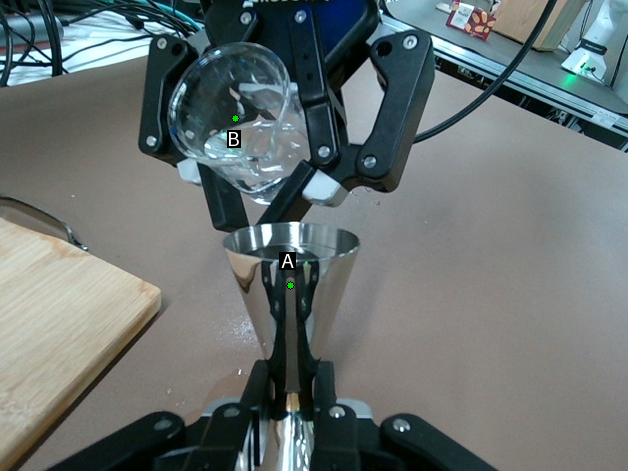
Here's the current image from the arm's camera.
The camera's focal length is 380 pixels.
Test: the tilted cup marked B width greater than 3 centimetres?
Yes.
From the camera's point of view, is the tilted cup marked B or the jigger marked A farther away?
The tilted cup.
